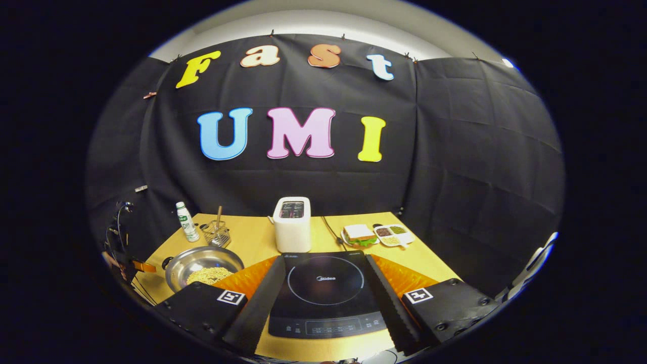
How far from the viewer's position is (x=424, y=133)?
2.892 feet

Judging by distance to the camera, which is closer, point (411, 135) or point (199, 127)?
point (199, 127)

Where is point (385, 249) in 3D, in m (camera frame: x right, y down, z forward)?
(0.234, 0.275, 0.550)

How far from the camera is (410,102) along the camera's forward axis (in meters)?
0.855

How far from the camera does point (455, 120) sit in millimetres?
657

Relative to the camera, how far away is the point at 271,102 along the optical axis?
0.729m

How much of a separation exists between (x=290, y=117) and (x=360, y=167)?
51.4 cm

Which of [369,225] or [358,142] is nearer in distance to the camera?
[369,225]

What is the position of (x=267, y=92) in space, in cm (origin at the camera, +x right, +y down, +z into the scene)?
(-30.2, -56.5, 70.1)

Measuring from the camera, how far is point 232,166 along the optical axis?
80.6cm

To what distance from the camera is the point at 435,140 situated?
82.2 cm

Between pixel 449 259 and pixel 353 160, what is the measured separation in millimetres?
992

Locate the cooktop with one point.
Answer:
(325, 291)

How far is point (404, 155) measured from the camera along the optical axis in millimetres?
985

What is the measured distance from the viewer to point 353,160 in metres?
0.924

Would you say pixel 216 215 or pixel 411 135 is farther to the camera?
pixel 411 135

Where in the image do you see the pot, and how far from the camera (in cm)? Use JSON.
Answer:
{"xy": [204, 263], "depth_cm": 37.2}

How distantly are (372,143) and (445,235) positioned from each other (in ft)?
2.693

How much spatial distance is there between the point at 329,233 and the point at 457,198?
783mm
